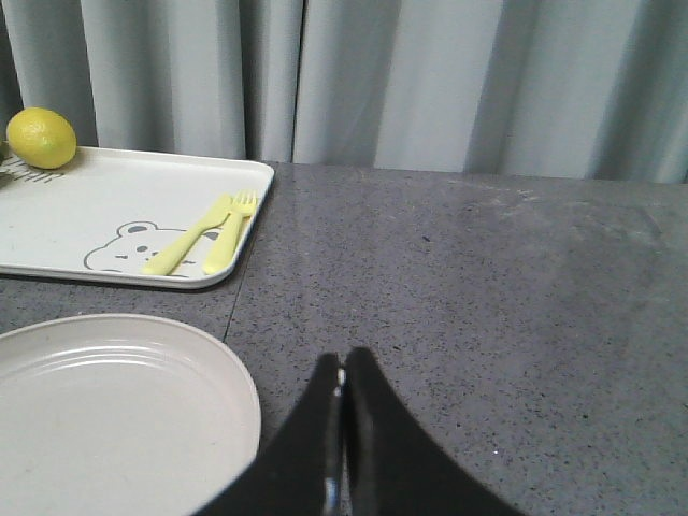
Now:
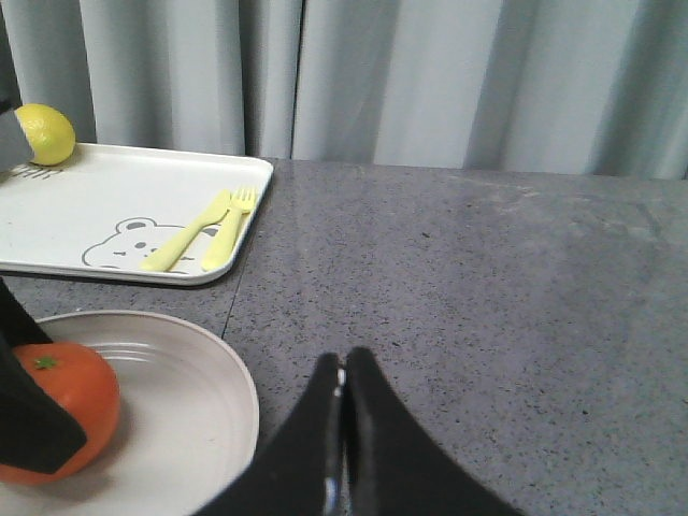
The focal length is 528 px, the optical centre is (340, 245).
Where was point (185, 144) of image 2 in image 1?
[186, 148]
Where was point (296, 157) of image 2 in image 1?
[296, 161]
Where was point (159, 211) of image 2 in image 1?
[161, 214]
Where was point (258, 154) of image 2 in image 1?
[259, 157]
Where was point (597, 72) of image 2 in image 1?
[597, 76]
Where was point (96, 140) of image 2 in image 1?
[97, 143]
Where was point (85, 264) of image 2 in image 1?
[86, 268]
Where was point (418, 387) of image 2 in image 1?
[419, 391]
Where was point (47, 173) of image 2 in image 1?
[49, 177]
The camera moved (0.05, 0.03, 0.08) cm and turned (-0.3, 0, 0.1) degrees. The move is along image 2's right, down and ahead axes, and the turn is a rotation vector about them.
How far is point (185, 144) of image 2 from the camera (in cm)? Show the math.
In image 1: (186, 148)
Lens distortion: small
Without the rotation = (186, 148) rotated by (0.3, 0, -0.1) degrees = (186, 145)
Parallax in x = 186 - 185 = 1 px, too small to triangulate
Depth: about 70.4 cm
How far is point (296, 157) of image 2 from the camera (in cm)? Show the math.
In image 1: (296, 161)
Lens distortion: small
Without the rotation = (296, 161) rotated by (0.3, 0, -0.1) degrees = (296, 158)
Parallax in y = 158 - 157 = 1 px, too small to triangulate
Depth: about 69.6 cm
